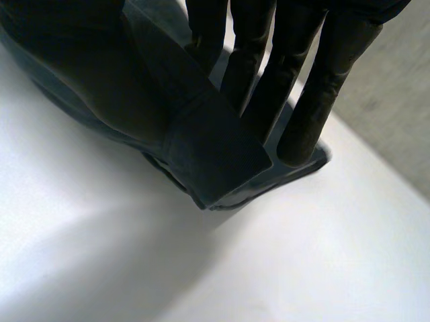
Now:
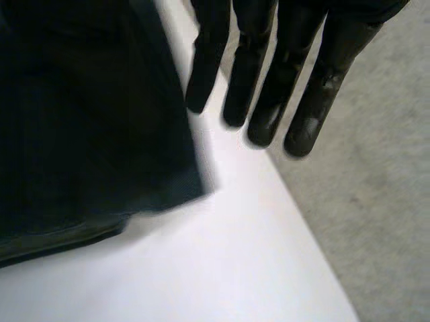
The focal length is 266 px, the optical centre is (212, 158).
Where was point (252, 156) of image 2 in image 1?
[345, 144]
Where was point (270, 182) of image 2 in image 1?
[367, 162]
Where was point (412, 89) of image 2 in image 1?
out of view
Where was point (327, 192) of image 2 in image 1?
out of view
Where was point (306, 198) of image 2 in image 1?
[409, 169]
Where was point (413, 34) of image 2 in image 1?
out of view
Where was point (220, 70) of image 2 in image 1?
[297, 81]
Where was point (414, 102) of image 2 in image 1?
out of view
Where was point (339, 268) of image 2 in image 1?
out of view
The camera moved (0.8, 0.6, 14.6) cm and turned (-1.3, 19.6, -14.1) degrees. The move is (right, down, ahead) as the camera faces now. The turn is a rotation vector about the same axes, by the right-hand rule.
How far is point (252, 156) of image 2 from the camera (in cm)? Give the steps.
In image 1: (345, 144)
Lens distortion: small
Corrected for the turn = (345, 144) rotated by (1.3, -19.6, 14.1) degrees = (245, 159)
Shift in x = 245 − 252 = -7 px, too small to triangulate
Estimated depth ≈ 50.0 cm
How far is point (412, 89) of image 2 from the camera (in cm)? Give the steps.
In image 1: out of view, so can't triangulate
Estimated depth ≈ 45.7 cm
